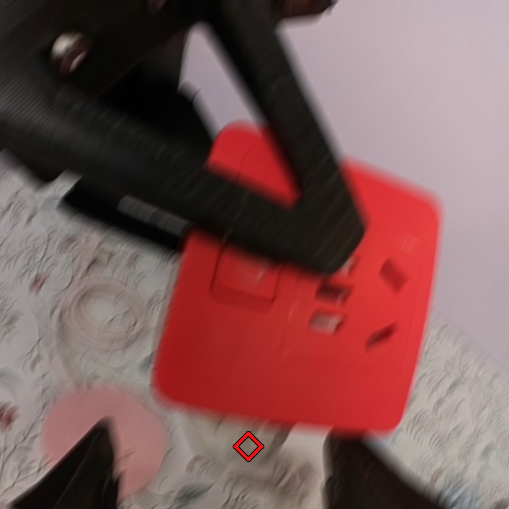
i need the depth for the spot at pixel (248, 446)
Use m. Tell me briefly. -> Close to 0.084 m.
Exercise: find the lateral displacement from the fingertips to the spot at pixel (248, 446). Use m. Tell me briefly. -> Something like 0.007 m to the right.
